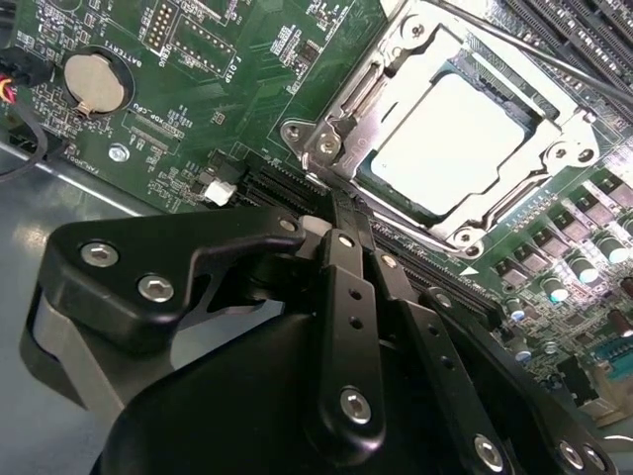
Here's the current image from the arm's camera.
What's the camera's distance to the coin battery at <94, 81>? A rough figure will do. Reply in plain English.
The coin battery at <94, 81> lies at roughly 0.13 m from the camera.
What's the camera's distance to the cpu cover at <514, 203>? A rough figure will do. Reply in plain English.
The cpu cover at <514, 203> lies at roughly 0.15 m from the camera.
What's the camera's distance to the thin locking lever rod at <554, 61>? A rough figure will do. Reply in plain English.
The thin locking lever rod at <554, 61> lies at roughly 0.13 m from the camera.
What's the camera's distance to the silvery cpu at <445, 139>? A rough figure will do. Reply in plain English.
The silvery cpu at <445, 139> lies at roughly 0.14 m from the camera.
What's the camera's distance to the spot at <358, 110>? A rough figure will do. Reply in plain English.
The spot at <358, 110> lies at roughly 0.13 m from the camera.
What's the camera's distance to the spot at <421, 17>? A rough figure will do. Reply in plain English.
The spot at <421, 17> lies at roughly 0.12 m from the camera.
